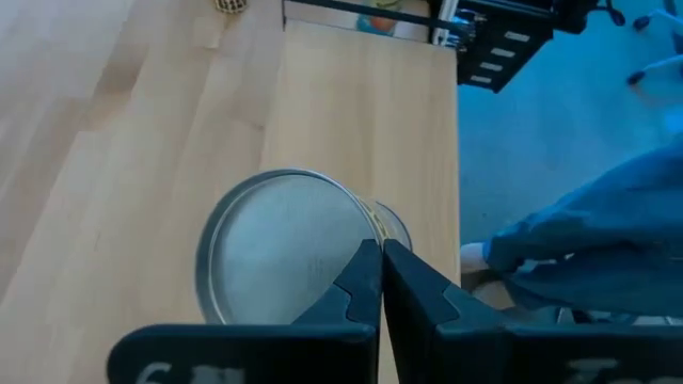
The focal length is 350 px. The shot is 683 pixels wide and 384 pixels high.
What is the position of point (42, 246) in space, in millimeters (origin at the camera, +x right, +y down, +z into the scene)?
(-362, 62, 409)

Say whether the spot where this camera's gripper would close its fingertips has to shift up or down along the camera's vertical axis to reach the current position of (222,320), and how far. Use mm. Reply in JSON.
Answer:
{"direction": "down", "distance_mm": 24}

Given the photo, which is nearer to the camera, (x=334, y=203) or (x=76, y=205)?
(x=334, y=203)

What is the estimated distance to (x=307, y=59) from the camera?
367mm

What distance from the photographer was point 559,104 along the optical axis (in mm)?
1627

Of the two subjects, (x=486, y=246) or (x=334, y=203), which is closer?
(x=334, y=203)

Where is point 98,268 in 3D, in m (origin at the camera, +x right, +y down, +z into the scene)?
(-0.295, 0.087, 0.410)

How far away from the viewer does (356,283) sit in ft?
0.243

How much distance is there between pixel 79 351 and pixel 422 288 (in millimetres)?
467

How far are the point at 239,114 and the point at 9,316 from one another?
35.6 cm

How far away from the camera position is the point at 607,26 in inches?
72.40

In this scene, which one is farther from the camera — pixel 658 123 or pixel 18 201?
pixel 658 123

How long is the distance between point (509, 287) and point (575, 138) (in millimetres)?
828

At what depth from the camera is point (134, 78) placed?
1.616 ft

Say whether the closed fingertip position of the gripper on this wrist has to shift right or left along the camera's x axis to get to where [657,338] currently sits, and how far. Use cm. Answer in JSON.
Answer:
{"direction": "right", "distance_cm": 2.1}

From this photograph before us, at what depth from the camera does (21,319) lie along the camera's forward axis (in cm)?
38.4

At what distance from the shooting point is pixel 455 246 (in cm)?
32.3

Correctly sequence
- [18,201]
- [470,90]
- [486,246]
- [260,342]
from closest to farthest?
[260,342] → [18,201] → [486,246] → [470,90]

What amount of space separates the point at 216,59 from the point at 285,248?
490 mm

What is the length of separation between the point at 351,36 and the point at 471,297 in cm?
37.3

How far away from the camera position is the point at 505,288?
1271 mm

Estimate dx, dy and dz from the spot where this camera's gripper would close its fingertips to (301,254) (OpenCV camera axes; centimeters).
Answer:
(-2.5, 0.1, 1.0)

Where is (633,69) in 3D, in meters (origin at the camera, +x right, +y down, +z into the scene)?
(1.492, -0.650, 1.764)

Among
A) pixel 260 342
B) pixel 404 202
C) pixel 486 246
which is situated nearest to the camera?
pixel 260 342

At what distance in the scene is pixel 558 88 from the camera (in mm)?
1656

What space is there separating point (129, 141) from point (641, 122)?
2.128 meters

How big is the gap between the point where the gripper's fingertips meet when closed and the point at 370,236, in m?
0.008
